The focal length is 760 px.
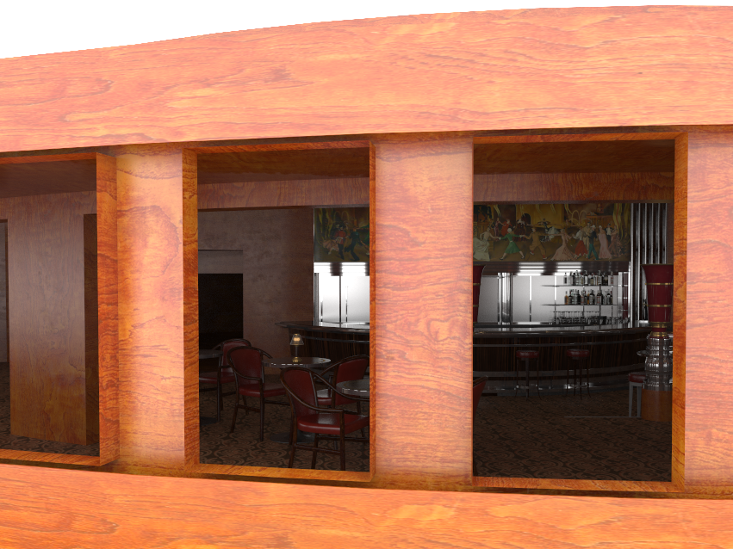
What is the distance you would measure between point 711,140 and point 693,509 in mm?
1503

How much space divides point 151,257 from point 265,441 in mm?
3679

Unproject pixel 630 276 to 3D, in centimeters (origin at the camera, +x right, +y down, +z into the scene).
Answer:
(521, 5, 1521)

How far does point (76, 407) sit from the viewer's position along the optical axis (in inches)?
265

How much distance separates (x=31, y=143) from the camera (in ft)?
11.4

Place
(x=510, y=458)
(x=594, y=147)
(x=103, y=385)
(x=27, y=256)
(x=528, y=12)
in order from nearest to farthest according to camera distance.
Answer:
(x=103, y=385)
(x=594, y=147)
(x=528, y=12)
(x=510, y=458)
(x=27, y=256)

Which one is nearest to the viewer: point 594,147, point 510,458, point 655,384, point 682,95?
point 682,95

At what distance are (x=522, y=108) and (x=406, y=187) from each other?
0.59 metres

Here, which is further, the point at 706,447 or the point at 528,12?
the point at 528,12

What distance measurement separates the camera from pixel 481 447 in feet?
21.9

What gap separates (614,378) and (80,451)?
944 centimetres

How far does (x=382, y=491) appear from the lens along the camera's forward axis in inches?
123

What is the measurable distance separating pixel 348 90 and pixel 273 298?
12.0 m

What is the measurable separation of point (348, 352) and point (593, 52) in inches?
412

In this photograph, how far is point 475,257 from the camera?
15267mm

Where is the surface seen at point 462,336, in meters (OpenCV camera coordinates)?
(0.42, 0.27, 3.31)

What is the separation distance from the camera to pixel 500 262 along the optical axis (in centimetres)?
1522

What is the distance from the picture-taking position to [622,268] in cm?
1525

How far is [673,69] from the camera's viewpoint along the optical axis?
302 centimetres

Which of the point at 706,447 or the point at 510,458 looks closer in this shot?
the point at 706,447

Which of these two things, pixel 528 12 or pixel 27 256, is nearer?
pixel 528 12

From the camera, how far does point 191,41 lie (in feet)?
10.8

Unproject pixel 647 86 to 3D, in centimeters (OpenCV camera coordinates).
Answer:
(109, -73, 303)
